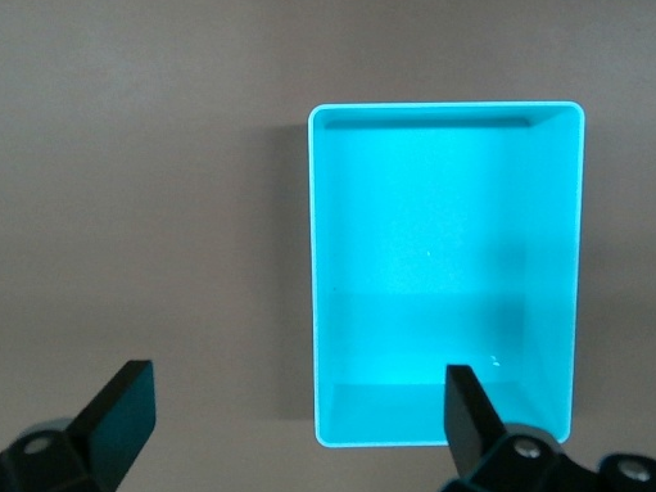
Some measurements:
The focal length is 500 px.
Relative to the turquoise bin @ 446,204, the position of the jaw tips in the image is lower.
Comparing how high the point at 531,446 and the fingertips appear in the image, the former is lower.
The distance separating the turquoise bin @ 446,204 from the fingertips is 0.401 m.
